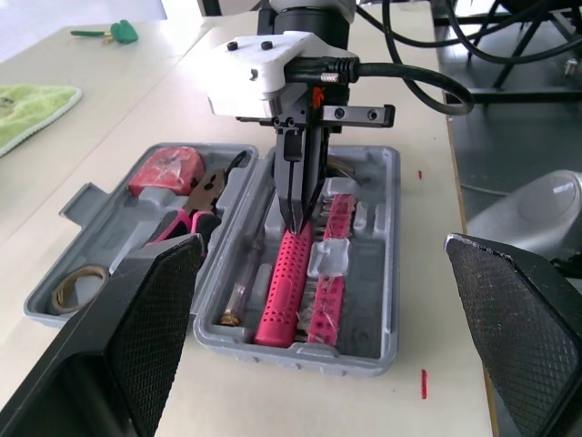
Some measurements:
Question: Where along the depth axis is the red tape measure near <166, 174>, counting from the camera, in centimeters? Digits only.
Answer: 31.8

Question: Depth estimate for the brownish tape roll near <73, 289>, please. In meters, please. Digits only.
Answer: 0.252

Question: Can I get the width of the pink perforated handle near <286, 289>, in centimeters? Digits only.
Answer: 2.2

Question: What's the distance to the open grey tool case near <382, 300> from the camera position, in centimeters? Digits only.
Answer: 22.5

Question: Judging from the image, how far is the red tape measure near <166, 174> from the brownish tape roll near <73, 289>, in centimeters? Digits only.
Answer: 12.1

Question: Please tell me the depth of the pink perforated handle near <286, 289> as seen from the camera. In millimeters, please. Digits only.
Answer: 223

